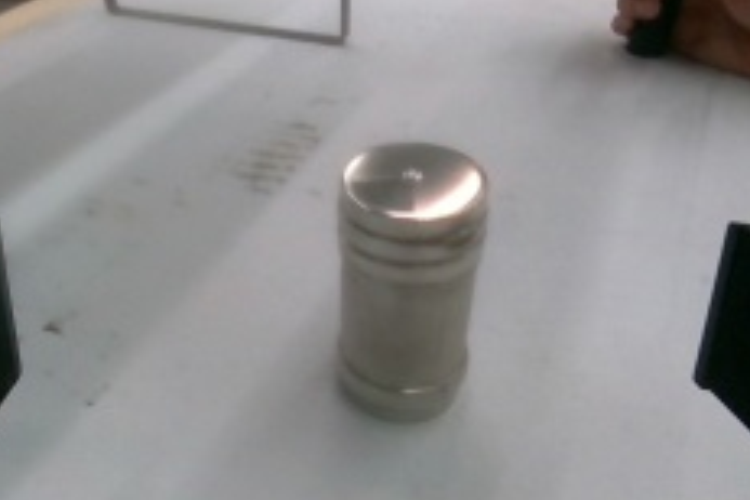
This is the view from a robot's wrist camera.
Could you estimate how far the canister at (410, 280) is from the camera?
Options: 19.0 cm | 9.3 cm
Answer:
19.0 cm
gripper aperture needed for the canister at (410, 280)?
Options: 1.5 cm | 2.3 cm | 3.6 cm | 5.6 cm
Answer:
3.6 cm
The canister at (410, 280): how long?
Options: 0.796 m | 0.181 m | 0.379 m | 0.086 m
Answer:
0.086 m
